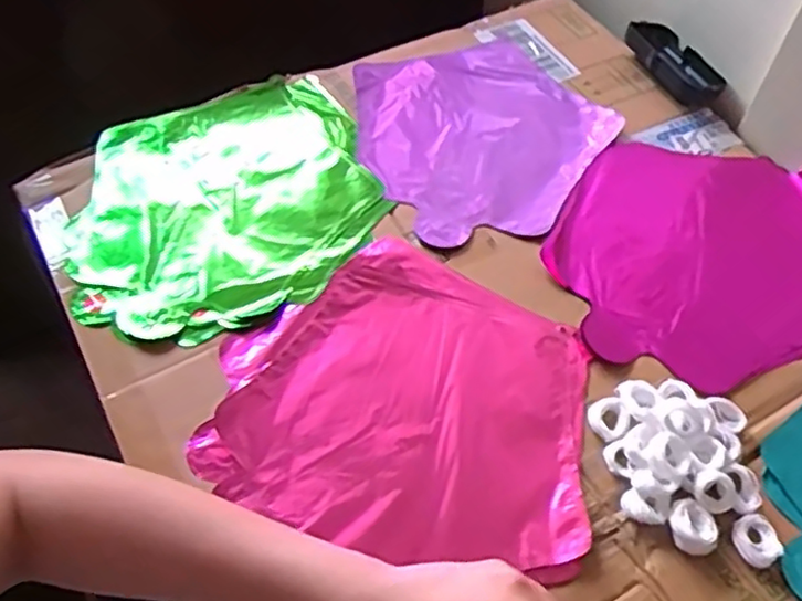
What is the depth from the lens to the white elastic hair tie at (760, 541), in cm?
44.2
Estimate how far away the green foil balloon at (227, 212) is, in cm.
59.1
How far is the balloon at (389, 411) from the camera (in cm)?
50.1
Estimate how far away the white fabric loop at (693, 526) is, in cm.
44.4
